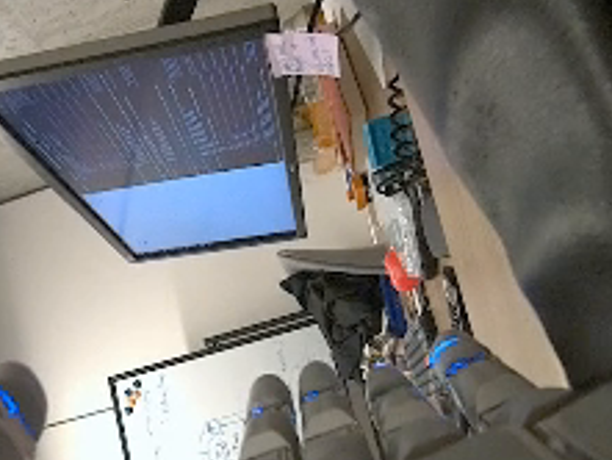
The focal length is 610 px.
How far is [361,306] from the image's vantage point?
163.9 centimetres

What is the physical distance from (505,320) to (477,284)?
0.149 feet

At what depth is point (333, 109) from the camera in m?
1.304

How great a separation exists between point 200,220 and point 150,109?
14.23 inches

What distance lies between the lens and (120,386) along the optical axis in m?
1.980

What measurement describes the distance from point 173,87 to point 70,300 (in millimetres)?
1789

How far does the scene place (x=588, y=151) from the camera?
10.7cm

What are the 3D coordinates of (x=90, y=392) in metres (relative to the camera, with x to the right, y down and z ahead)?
(-0.837, 0.573, 2.216)

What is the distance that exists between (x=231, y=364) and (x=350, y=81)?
3.778 ft

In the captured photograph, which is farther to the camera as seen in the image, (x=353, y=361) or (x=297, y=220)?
(x=353, y=361)

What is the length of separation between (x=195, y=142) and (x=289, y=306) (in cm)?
144.8

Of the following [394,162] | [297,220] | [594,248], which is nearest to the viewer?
[594,248]

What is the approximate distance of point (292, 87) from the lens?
1720 mm

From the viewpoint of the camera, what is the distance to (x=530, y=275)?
0.131 metres

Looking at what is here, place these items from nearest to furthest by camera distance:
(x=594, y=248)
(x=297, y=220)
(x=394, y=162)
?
(x=594, y=248), (x=394, y=162), (x=297, y=220)

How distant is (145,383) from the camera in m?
1.981

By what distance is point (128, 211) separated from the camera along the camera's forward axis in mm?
1035

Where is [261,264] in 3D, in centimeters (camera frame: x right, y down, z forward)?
(-17.8, 12.6, 228.2)

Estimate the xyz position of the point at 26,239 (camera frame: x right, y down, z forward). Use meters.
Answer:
(-1.135, 0.035, 2.355)

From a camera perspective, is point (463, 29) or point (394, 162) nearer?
point (463, 29)

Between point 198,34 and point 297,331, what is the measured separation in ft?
4.656

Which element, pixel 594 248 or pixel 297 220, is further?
pixel 297 220

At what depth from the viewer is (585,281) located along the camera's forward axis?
11.6 centimetres
